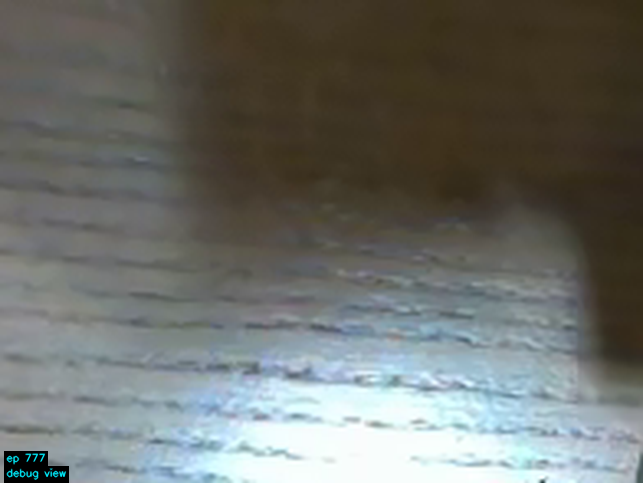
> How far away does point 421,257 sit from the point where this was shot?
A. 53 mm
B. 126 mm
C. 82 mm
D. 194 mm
B
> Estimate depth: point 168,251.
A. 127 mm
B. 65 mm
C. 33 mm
A
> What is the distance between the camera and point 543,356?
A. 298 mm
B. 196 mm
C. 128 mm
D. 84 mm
C
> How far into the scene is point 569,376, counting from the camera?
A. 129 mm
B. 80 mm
A
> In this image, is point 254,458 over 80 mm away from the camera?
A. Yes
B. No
A
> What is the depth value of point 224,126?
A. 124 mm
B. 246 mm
A
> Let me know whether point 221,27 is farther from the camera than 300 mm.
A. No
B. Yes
A
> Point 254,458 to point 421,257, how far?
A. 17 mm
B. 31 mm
B
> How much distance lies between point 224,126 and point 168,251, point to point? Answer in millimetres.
16 mm
